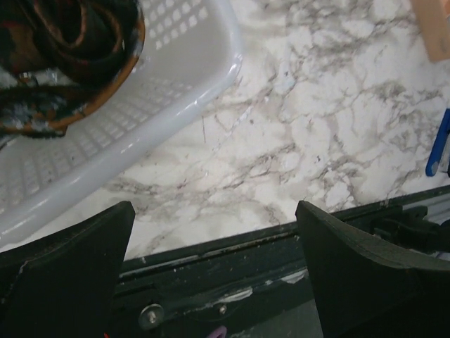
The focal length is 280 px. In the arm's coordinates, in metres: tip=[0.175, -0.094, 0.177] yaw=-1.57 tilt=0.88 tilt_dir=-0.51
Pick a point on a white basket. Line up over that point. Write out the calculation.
White basket: at (191, 58)
Spot straight below the gripper: (141, 171)
Offset right in the image: about 0.027 m
Offset up in the image: about 0.101 m
Image right, in the arm's axes = (cos(yaw), sin(yaw)) = (cos(-1.57), sin(-1.57)) = (0.001, -1.000)
Image up, in the arm's axes = (-sin(yaw), cos(yaw)) = (1.000, 0.001)
Move = offset right * image right + offset up * image up = 0.027 * (0.001, -1.000) + 0.101 * (1.000, 0.001) = (0.101, -0.027) m
Target = tip + move = (0.175, -0.094) + (0.101, -0.027) = (0.276, -0.121) m
Length of the move = sqrt(0.101^2 + (-0.027)^2) = 0.105 m
Already lined up (within 0.02 m)? 0.105 >= 0.02, so no
